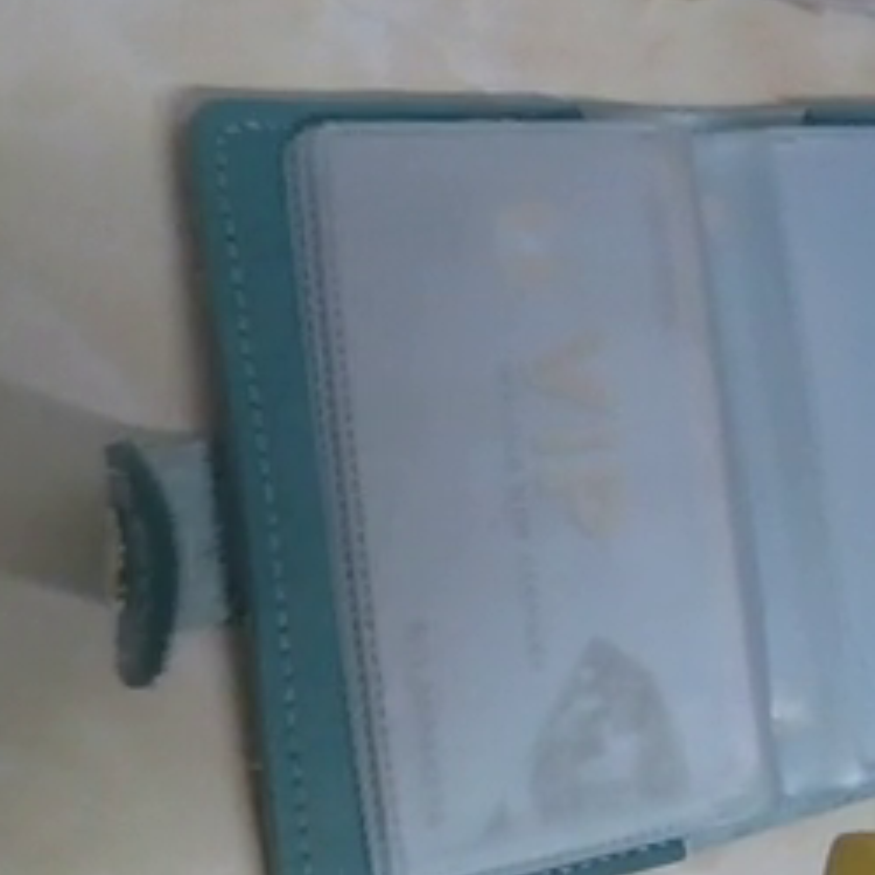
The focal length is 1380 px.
Give an estimate of the overall length of the pale VIP card at (516,484). In mm, please. A rough figure will do.
I'd guess 94 millimeters.
Looking at this photo, what's the depth of the pale VIP card at (516,484)? In mm, please. A rough figure will do.
It's roughly 175 millimeters from the lens.
